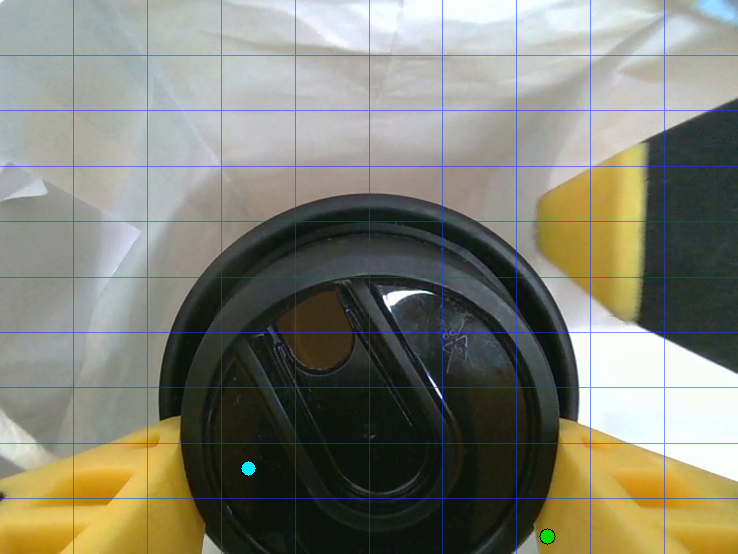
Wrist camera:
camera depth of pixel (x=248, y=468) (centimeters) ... 8.2
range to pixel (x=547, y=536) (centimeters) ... 8.5
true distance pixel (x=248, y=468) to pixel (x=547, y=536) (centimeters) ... 5.8
